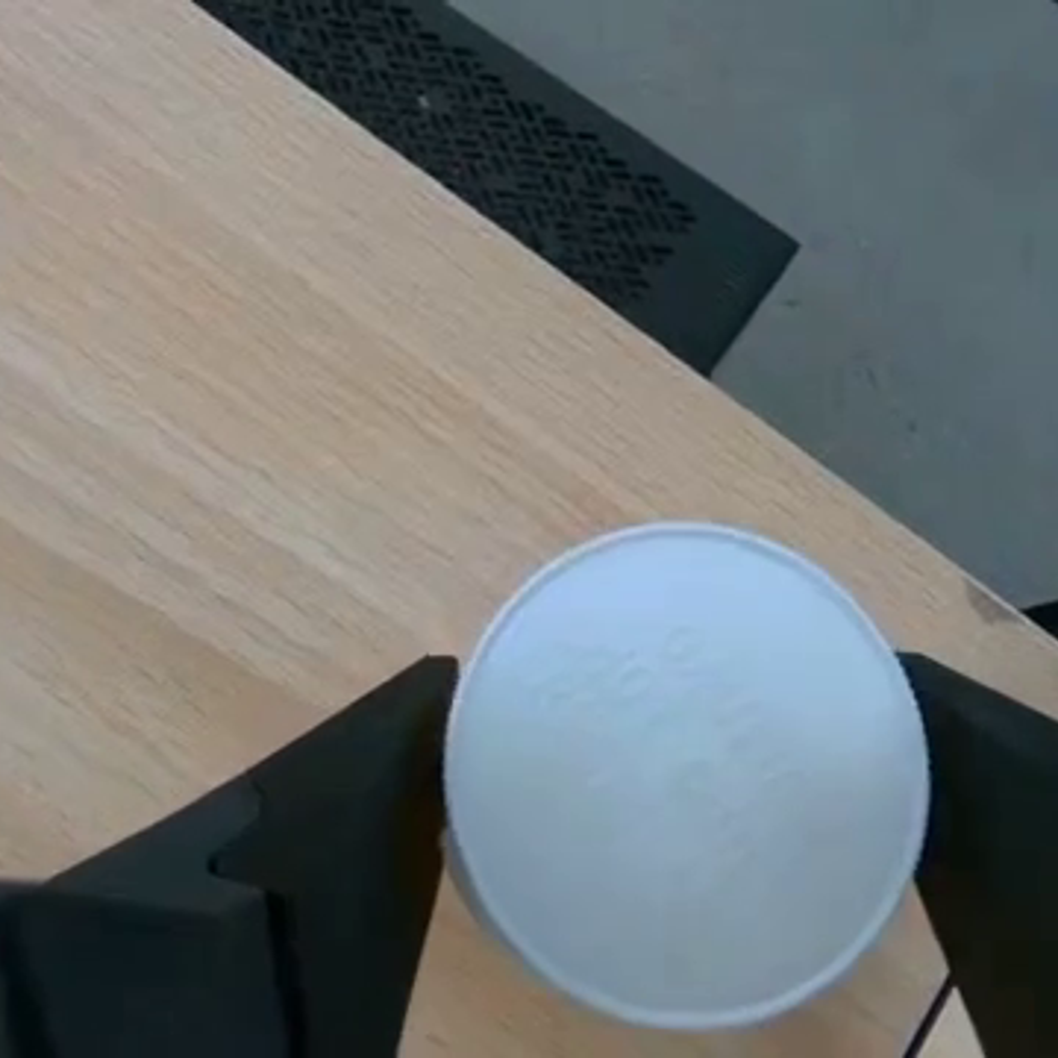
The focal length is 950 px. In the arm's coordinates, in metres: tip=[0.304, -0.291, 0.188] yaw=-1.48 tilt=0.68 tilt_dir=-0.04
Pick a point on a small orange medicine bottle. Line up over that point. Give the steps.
Small orange medicine bottle: pixel (686, 771)
Going straight down, the gripper lands at: (673, 695)
Offset right in the picture ≈ -0.004 m
Offset up in the picture ≈ -0.011 m
Picture right, in the arm's axes = (cos(yaw), sin(yaw)) = (cos(-1.48), sin(-1.48)) = (0.091, -0.996)
Picture up, in the arm's axes = (-sin(yaw), cos(yaw)) = (0.996, 0.091)
Move = offset right × picture right + offset up × picture up = -0.004 × (0.091, -0.996) + (-0.011) × (0.996, 0.091) = (-0.011, 0.003) m
New position = tip + move = (0.304, -0.291) + (-0.011, 0.003) = (0.293, -0.288) m
Length of the move = √((-0.011)² + 0.003²) = 0.011 m
Lined up before the move (within 0.02 m)? 0.011 < 0.02, so yes
